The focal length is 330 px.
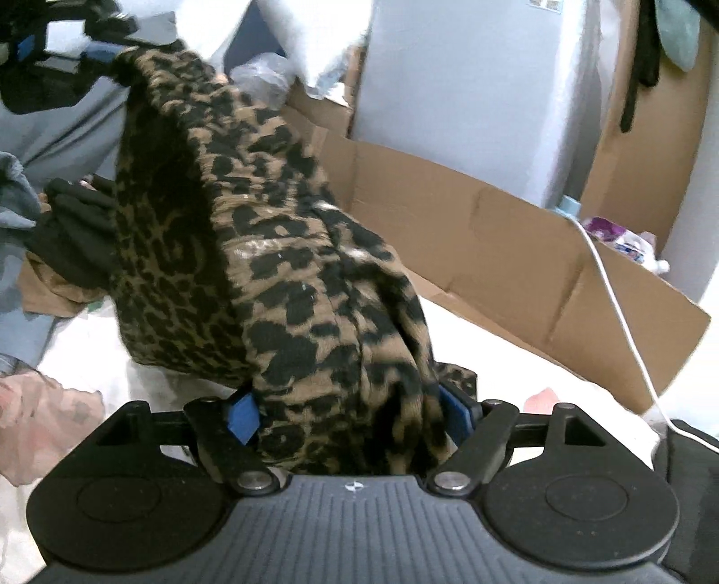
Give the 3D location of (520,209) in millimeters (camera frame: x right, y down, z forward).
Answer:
(257, -141, 460)

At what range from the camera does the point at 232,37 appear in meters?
0.58

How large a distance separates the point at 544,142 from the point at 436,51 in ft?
0.87

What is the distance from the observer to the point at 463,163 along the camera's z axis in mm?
544

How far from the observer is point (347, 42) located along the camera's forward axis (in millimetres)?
558

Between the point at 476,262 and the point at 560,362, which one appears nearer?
the point at 560,362

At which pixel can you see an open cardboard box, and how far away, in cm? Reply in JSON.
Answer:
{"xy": [517, 252], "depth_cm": 48.3}

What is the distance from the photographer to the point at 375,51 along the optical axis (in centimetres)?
56.8

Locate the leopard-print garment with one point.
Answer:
(279,270)

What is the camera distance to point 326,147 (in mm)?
690

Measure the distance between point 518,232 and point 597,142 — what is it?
0.40 m

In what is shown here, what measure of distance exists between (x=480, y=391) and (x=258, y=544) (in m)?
0.41

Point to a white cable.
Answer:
(625, 324)

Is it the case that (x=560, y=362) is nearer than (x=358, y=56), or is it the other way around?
(x=560, y=362)

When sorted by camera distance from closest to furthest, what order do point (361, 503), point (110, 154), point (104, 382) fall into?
point (361, 503) < point (104, 382) < point (110, 154)

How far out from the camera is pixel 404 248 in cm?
65.2

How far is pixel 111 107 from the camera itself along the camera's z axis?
0.43 m

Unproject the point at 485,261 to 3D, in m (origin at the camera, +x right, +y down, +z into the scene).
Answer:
(0.219, -0.065, 0.531)

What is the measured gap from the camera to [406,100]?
0.57 meters

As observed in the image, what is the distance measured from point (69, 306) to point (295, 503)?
0.48m
